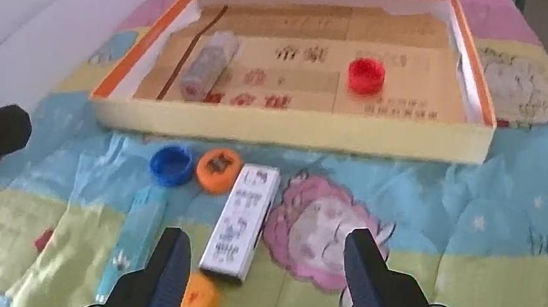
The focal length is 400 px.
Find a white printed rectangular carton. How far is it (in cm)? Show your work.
Pixel: (241, 223)
Edges: (221, 212), (261, 228)
Apparent size = √((261 - 221)² + (228 - 212)²) = 43 px
Real size ≈ 2.5 cm
Distance = focal length × real size / apparent size = 400 × 2.5 / 43 = 23.3 cm
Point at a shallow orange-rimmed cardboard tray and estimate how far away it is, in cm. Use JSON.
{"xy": [477, 85], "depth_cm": 27.4}
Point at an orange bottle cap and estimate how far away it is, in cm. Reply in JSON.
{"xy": [218, 170], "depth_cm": 25.7}
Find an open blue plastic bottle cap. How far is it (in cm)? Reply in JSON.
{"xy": [171, 165], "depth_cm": 27.7}
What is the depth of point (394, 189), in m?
0.24
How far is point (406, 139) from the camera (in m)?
0.25
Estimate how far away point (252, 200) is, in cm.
23.6
